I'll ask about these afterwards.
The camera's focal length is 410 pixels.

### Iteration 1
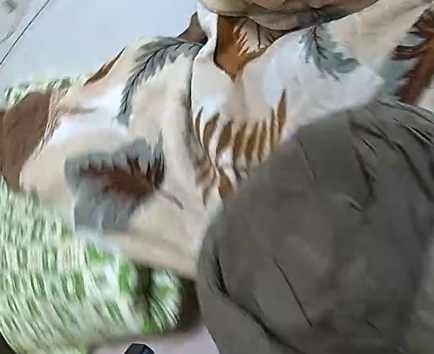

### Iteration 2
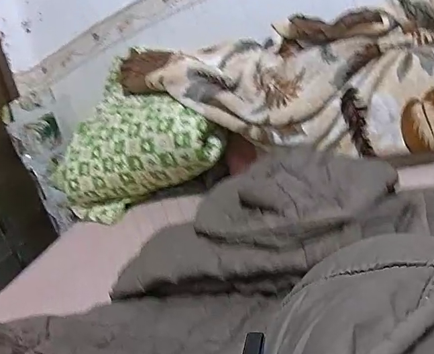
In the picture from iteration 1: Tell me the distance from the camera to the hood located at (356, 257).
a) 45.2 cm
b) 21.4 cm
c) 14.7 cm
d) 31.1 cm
d
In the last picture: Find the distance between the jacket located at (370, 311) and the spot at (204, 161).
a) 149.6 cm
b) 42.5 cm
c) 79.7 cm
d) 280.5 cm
c
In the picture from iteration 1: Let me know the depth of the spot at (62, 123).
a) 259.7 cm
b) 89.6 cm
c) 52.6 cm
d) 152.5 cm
c
